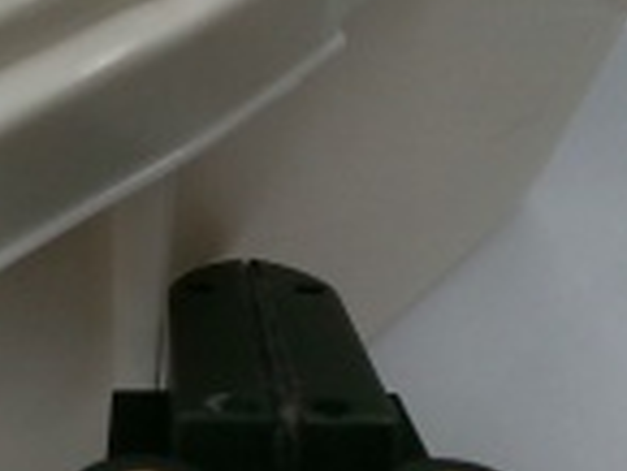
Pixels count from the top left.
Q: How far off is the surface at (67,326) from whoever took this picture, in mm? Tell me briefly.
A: Relative to the camera, the surface at (67,326) sits at a depth of 86 mm.
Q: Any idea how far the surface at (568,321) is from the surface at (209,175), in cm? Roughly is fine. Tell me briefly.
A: The real-world distance between the surface at (568,321) and the surface at (209,175) is approximately 13 cm.
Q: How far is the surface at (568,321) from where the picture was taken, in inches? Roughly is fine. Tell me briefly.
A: The surface at (568,321) is at a depth of 8 in.
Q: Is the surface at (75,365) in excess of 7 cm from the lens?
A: yes
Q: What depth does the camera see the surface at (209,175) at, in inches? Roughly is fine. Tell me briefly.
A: From the viewpoint of this photo, the surface at (209,175) is 4 in away.
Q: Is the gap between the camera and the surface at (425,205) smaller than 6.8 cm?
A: no
